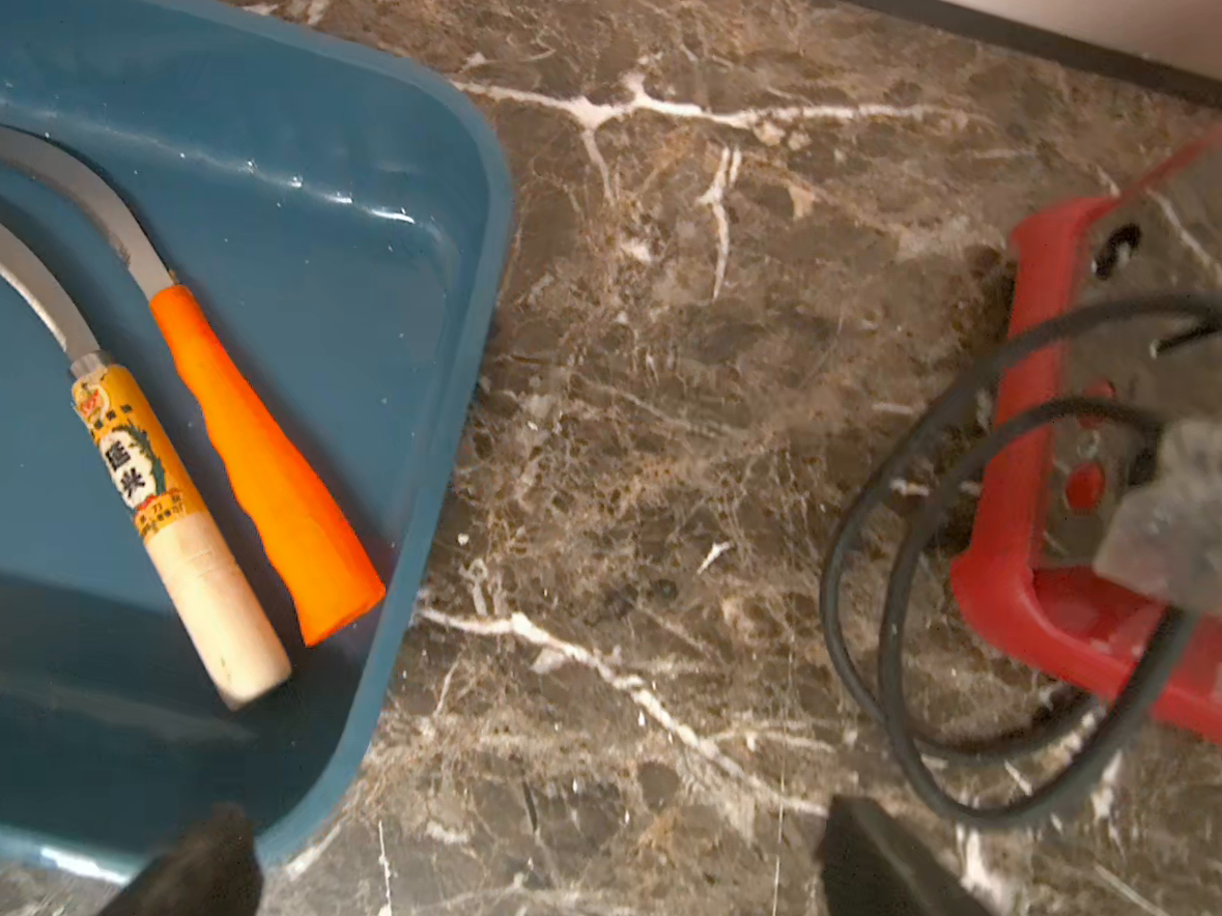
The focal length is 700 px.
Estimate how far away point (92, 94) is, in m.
0.281
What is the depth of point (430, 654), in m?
0.267
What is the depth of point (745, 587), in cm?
28.0
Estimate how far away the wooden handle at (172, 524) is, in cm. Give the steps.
Actual span ≈ 12.5 cm
Endpoints: (91, 374), (264, 693)
Apparent span = √((264 - 91)² + (693 - 374)²) = 363 px
Depth = focal length · actual span / apparent span = 700 · 12.5 / 363 = 24.1 cm
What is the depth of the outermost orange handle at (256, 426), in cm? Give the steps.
Actual span ≈ 13.4 cm
Endpoints: (200, 307), (349, 622)
Apparent span = √((349 - 200)² + (622 - 307)²) = 348 px
Depth = focal length · actual span / apparent span = 700 · 13.4 / 348 = 27.0 cm
